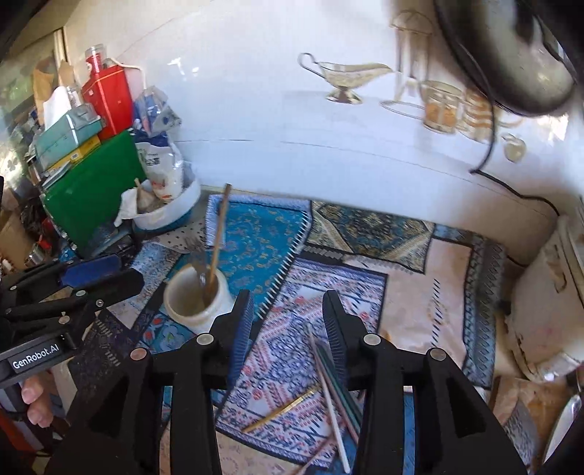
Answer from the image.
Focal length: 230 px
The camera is 32.8 cm above the table.
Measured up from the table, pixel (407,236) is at 3.2 cm.
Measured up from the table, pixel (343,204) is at 5.6 cm.
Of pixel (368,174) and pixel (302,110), pixel (302,110) is higher.
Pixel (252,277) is 0.0 cm above the table.
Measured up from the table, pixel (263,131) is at 19.0 cm.
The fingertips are 20.8 cm off the table.
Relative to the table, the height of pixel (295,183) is 8.4 cm.
